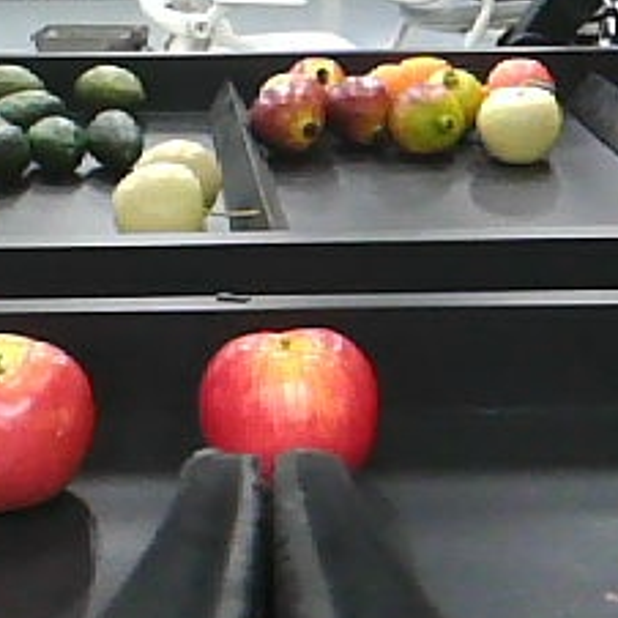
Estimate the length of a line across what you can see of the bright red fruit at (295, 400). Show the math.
Actual span ≈ 9.7 cm
Edges: (199, 409), (379, 394)
Span in pixels = √((379 - 199)² + (409 - 394)²) = 181 px
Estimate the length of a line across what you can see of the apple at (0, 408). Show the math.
Actual span ≈ 9.4 cm
Edges: (0, 334), (0, 509)
Span in pixels = 509 - 334 = 175 px
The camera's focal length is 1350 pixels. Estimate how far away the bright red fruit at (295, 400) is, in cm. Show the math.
Distance = focal length × actual span / span in pixels = 1350 × 9.7 / 181 = 72.3 cm
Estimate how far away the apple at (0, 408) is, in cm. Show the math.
Distance = focal length × actual span / span in pixels = 1350 × 9.4 / 175 = 72.5 cm
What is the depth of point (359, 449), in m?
0.72
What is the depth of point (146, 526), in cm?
70.9
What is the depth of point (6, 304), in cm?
82.5
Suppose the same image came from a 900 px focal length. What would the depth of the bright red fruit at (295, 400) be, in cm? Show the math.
Distance = focal length × actual span / span in pixels = 900 × 9.7 / 181 = 48.2 cm
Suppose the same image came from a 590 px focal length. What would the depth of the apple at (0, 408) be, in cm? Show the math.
Distance = focal length × actual span / span in pixels = 590 × 9.4 / 175 = 31.7 cm
